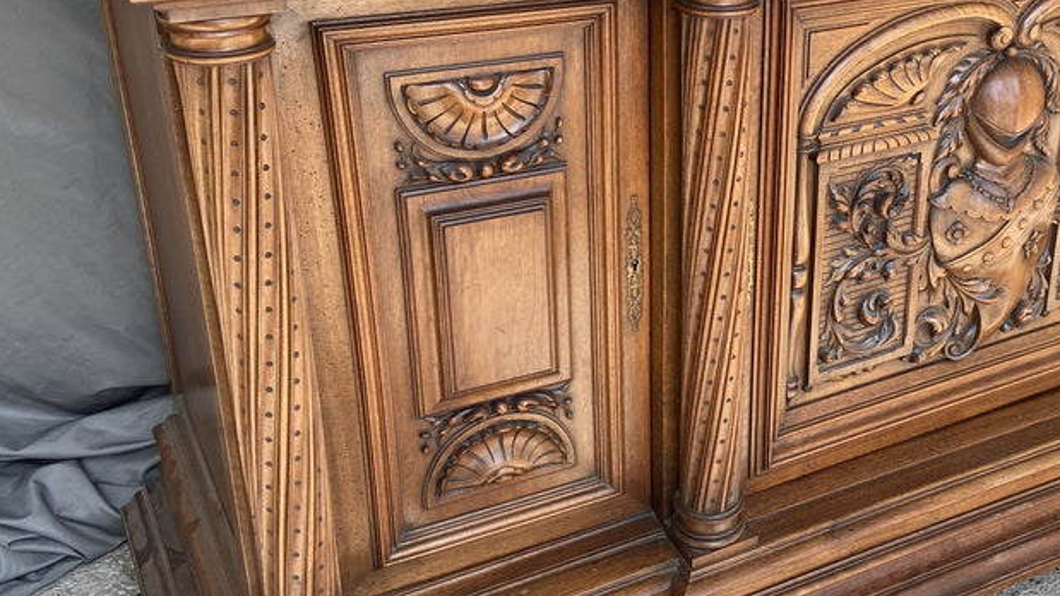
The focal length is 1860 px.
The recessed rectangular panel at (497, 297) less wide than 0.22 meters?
yes
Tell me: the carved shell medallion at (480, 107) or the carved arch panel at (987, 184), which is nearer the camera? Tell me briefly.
The carved shell medallion is closer to the camera.
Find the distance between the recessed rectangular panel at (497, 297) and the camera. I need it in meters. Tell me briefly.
It's 1.79 meters away.
